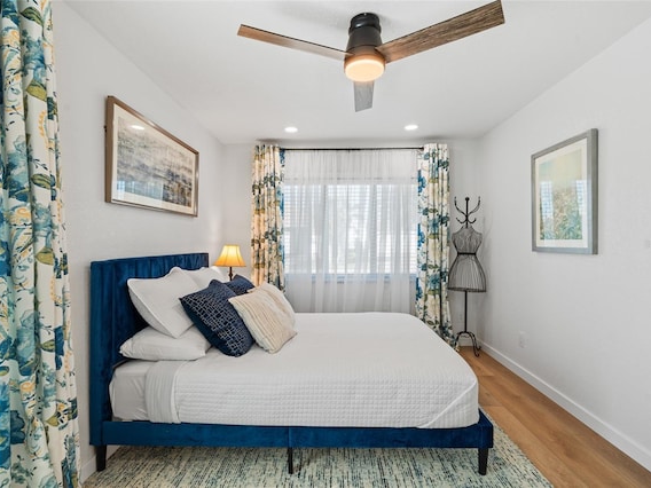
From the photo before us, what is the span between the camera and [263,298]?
8.28 ft

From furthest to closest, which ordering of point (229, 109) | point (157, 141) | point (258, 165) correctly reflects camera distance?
1. point (258, 165)
2. point (229, 109)
3. point (157, 141)

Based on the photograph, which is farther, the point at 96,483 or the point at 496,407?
the point at 496,407

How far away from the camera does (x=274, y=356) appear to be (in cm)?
211

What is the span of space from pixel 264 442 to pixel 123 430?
80cm

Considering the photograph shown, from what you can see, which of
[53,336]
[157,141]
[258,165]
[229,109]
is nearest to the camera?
[53,336]

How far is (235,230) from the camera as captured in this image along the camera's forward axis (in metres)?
4.38

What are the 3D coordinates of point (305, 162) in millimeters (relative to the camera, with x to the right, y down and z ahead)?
(-256, -1029, 4320)

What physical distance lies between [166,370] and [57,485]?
2.05 ft

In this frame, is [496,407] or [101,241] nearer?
[101,241]

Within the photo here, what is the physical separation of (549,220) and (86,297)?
3.38 metres

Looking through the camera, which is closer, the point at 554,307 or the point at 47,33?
the point at 47,33

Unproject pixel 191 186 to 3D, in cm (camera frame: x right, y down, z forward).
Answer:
(-129, -56, 330)

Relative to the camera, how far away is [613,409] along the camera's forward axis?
2.26m

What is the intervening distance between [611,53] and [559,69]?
1.02ft

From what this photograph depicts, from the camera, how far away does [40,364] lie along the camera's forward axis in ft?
4.55

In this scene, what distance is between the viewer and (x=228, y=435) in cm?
189

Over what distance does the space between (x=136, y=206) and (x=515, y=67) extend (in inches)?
112

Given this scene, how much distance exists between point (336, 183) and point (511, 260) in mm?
2118

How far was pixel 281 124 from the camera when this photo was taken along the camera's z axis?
365 centimetres

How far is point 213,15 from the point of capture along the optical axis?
74.4 inches

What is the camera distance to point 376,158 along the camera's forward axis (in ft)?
14.1

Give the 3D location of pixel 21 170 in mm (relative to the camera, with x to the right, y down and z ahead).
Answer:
(-1173, -285, 1303)
